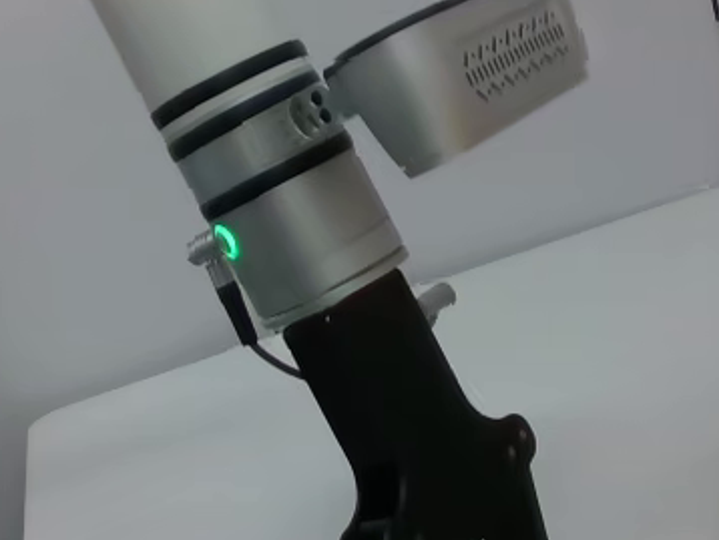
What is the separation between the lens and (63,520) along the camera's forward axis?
2.312 feet

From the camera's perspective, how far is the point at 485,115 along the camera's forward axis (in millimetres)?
384

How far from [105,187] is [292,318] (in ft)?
1.768

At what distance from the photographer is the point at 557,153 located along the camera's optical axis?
975 millimetres

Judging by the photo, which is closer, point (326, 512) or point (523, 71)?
point (523, 71)

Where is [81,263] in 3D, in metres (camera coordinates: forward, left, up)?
(0.914, 0.210, 0.005)

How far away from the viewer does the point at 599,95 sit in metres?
0.971

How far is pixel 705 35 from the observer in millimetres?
976

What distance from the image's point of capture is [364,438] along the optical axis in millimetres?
402

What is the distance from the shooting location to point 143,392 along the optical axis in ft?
2.932

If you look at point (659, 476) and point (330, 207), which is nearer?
point (330, 207)

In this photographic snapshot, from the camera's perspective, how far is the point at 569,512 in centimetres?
56.0

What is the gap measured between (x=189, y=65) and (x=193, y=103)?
12 millimetres

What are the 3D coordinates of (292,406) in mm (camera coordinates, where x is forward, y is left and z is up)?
(786, 44, -89)

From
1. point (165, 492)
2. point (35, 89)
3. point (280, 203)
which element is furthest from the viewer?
point (35, 89)

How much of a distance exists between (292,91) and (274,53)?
14 mm

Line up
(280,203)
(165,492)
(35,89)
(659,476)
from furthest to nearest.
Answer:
(35,89) > (165,492) > (659,476) > (280,203)

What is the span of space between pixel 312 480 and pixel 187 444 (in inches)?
5.11

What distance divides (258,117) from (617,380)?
14.53 inches

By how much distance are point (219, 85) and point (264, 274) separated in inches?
2.45

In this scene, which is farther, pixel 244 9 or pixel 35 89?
pixel 35 89

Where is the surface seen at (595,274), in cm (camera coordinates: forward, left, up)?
(88.2, -17.0, -0.3)

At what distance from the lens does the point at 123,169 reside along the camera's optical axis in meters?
0.904
